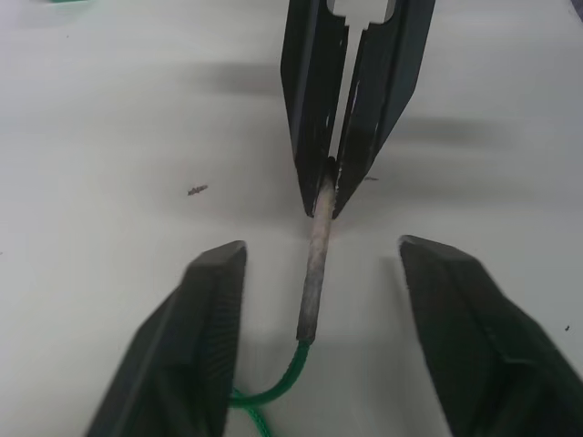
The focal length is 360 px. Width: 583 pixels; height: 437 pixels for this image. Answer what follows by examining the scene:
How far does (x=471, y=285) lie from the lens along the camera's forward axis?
68mm

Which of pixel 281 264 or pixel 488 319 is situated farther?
pixel 281 264

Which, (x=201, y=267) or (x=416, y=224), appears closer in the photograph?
(x=201, y=267)

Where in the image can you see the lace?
(313, 265)

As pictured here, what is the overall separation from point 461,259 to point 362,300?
0.098 ft

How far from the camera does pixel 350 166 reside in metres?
0.092

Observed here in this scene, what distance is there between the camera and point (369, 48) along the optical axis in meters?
0.084

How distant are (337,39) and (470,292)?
64 mm

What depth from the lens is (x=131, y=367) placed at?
0.198 ft

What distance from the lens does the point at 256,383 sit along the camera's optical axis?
87mm

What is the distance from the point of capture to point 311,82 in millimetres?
88

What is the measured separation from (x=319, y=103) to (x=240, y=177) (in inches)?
1.64

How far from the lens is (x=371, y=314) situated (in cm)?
9.4

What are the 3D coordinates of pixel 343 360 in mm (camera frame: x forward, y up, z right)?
(89, -36, 13)

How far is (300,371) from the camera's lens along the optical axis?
8.7cm

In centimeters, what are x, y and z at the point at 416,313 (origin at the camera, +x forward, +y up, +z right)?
(8.2, -2.2, 2.9)

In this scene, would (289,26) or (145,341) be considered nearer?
(145,341)
